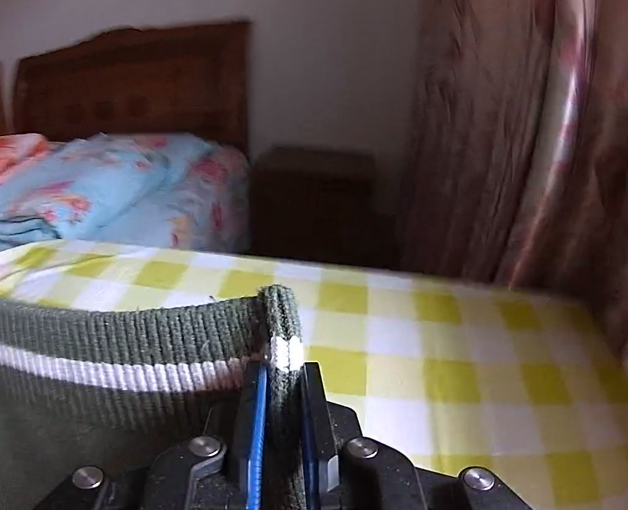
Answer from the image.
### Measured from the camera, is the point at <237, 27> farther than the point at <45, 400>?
Yes

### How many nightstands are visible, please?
There is one nightstand in view.

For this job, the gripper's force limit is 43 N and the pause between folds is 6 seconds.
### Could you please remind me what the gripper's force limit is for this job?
The gripper's force limit is 43 N.

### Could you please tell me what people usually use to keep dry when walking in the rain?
An umbrella or raincoat.

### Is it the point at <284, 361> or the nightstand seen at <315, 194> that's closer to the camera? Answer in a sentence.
Checking the point at <284, 361> against the nightstand seen at <315, 194>, the one with less depth is the point at <284, 361>.

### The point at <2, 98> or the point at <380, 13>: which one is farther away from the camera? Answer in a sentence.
Comparing the point at <2, 98> with the point at <380, 13>, the object at greater depth is the point at <2, 98>.

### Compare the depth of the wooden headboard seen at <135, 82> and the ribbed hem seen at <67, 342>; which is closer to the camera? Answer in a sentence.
Between the wooden headboard seen at <135, 82> and the ribbed hem seen at <67, 342>, the one more in the foreground is the ribbed hem.

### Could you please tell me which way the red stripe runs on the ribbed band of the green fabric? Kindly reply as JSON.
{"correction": "The stripe on the ribbed band is white, not red.", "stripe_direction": "along the length of the band"}

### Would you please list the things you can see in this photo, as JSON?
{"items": ["bed with floral bedding", "wooden headboard", "nightstand", "curtain", "table with checkered cloth", "green ribbed garment", "gripper"]}

